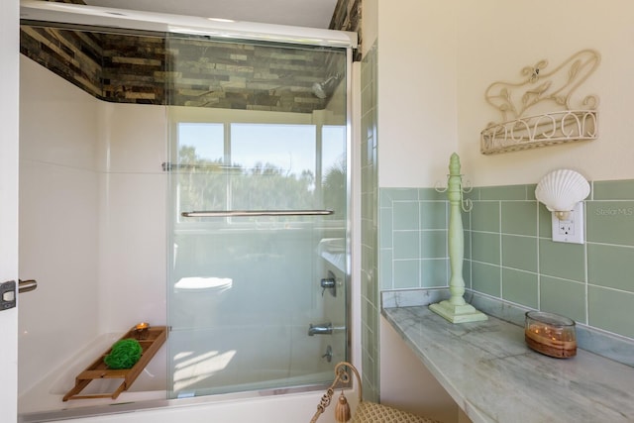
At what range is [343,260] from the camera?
4.54ft

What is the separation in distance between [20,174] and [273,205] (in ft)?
4.16

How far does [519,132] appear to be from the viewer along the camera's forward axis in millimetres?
832

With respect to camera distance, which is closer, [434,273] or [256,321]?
[434,273]

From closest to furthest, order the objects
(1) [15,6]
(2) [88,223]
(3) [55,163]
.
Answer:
(1) [15,6]
(3) [55,163]
(2) [88,223]

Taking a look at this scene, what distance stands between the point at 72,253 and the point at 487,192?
2.32 meters

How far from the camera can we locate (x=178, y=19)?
1.21 m

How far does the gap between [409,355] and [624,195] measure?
0.85m

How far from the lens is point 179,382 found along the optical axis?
50.1 inches

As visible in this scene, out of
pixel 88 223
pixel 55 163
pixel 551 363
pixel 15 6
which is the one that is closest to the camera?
pixel 551 363

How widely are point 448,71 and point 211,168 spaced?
1138 millimetres

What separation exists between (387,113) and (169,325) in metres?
1.40

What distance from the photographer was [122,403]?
1200 millimetres

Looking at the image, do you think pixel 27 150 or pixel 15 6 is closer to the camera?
pixel 15 6

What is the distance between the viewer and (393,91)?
1.07 m

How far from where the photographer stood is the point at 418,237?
42.8 inches

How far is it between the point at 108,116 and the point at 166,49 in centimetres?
109

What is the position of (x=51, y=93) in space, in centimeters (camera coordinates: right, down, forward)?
(-149, -66, 152)

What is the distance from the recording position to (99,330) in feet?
6.34

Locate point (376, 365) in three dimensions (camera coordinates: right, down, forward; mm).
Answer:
(250, 640, 1125)

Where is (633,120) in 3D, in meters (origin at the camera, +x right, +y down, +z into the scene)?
(0.68, -0.20, 0.58)

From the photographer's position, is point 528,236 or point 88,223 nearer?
point 528,236

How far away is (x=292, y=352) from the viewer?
1.42 metres
